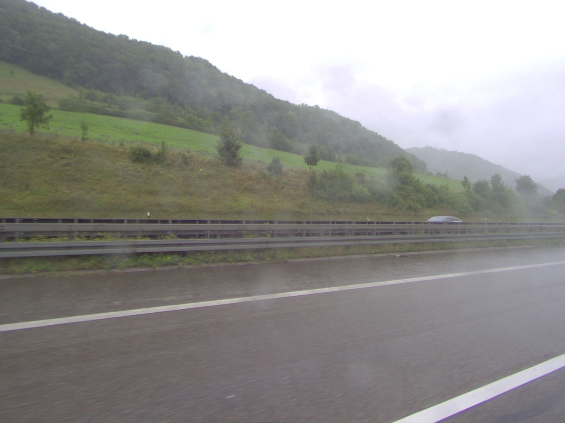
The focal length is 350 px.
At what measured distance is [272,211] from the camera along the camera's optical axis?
123 feet

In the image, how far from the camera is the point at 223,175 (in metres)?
41.9

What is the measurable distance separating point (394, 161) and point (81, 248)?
60875 millimetres

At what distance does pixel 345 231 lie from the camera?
1328cm

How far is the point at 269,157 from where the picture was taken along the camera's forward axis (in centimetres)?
4944

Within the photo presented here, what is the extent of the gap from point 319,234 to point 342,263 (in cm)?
151

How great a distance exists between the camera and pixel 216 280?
10.3m

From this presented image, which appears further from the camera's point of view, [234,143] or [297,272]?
[234,143]

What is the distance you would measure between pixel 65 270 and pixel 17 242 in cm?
113

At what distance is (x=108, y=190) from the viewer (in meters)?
30.8

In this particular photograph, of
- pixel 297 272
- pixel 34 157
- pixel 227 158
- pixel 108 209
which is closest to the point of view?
pixel 297 272

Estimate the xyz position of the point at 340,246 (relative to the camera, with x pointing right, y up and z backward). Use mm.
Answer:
(2150, -1265, -13136)

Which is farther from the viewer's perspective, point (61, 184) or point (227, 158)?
point (227, 158)

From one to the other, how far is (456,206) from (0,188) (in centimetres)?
6108

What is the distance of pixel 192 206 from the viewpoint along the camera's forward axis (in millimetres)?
33190

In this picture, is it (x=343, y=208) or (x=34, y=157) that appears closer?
(x=34, y=157)

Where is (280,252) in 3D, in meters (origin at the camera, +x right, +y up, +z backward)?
(-0.08, -1.29, -11.42)

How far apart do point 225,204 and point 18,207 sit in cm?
1736

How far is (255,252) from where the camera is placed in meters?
11.0

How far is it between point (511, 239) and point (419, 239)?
26.5ft

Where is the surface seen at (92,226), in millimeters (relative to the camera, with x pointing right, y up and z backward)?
(-4765, -365, -8523)

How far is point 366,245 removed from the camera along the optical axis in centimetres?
1368

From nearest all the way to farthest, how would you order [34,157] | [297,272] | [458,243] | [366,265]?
[297,272] < [366,265] < [458,243] < [34,157]
